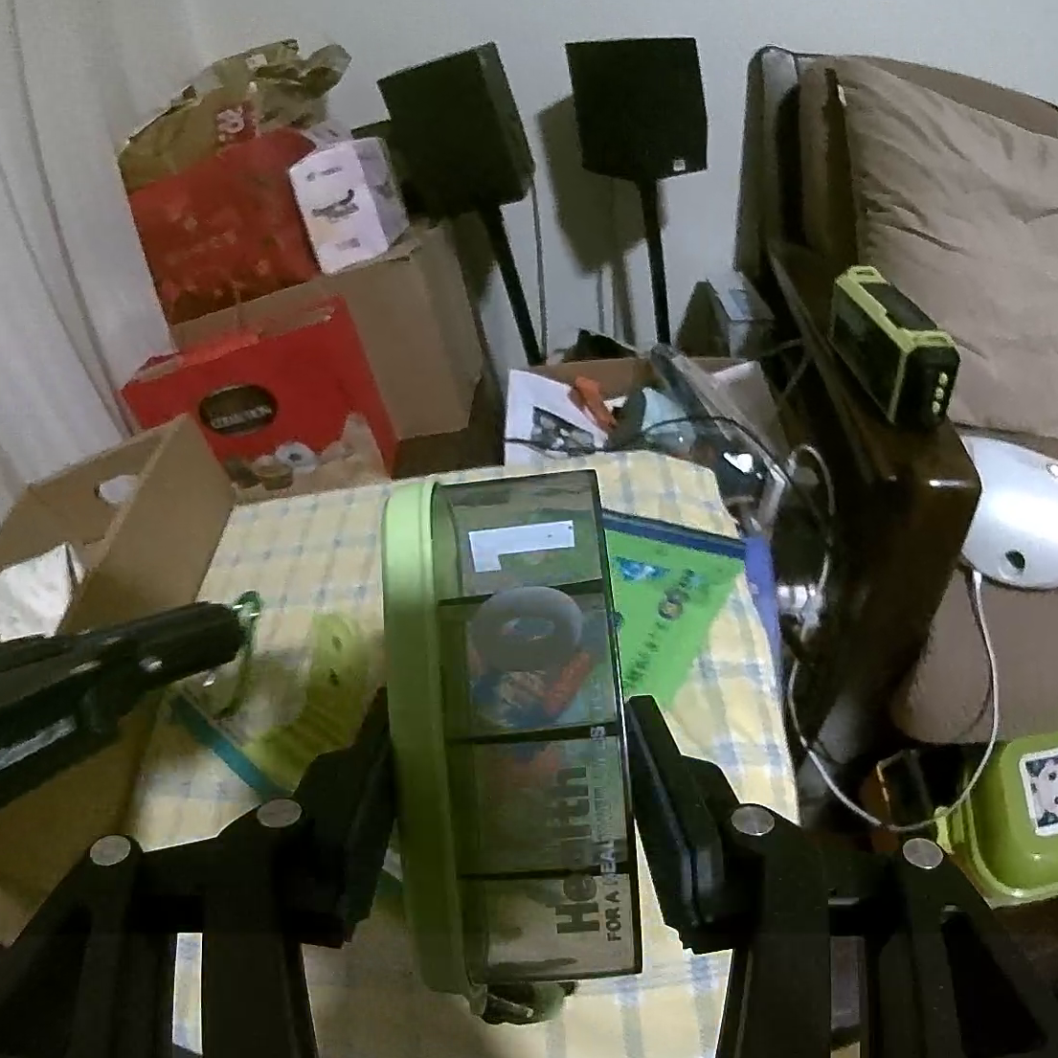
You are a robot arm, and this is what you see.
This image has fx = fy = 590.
Q: Based on the photo, is the green lunch box near column 516, row 824 narrow enough to grip with fingers that open to 20 mm? (yes/no)
A: No.
Q: in the photo, does the green lunch box near column 516, row 824 have to go down or up to get to the green radio?
A: Up.
Q: How does the green lunch box near column 516, row 824 compare with the green radio in distance from the camera? Answer closer or farther.
A: Closer.
Q: Pretend the robot grabs the green lunch box near column 516, row 824 and brings it to the green radio. Does the gripper carry it left or right in the frame?
A: Right.
